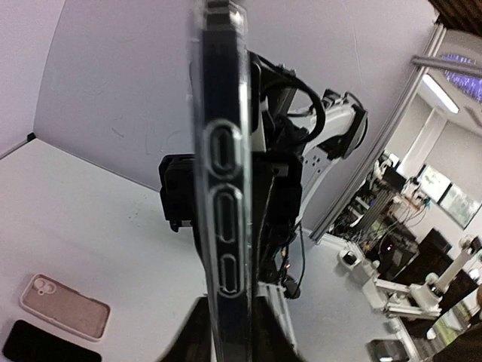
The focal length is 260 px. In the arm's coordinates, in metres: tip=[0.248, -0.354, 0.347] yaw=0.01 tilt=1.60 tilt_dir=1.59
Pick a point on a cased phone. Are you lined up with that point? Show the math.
Cased phone: at (222, 188)
Going straight down, the gripper lands: below the picture
Gap right in the picture ≈ -0.026 m
Gap up in the picture ≈ -0.006 m (measured parallel to the ground, though from here the point appears above the landing spot)
Picture right, in the arm's axes = (cos(yaw), sin(yaw)) = (cos(0.01), sin(0.01)) = (1.000, 0.010)
Picture up, in the arm's axes = (-sin(yaw), cos(yaw)) = (-0.010, 1.000)
Move = gap right × picture right + gap up × picture up = -0.026 × (1.000, 0.010) + (-0.006) × (-0.010, 1.000) = (-0.026, -0.006) m
Goal = tip + move = (0.248, -0.354) + (-0.026, -0.006) = (0.222, -0.360) m
Length of the move = √((-0.026)² + (-0.006)²) = 0.027 m
Lined up (within 0.02 m)? 0.027 ≥ 0.02, so no
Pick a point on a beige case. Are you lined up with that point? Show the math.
Beige case: at (64, 317)
Going straight down, the gripper lands: below the picture
Gap right in the picture ≈ -0.149 m
Gap up in the picture ≈ 0.126 m
Picture right, in the arm's axes = (cos(yaw), sin(yaw)) = (cos(0.01), sin(0.01)) = (1.000, 0.010)
Picture up, in the arm's axes = (-sin(yaw), cos(yaw)) = (-0.010, 1.000)
Move = gap right × picture right + gap up × picture up = -0.149 × (1.000, 0.010) + 0.126 × (-0.010, 1.000) = (-0.150, 0.125) m
Goal = tip + move = (0.248, -0.354) + (-0.150, 0.125) = (0.098, -0.229) m
Length of the move = √((-0.150)² + 0.125²) = 0.195 m
Lined up (within 0.02 m)? 0.195 ≥ 0.02, so no
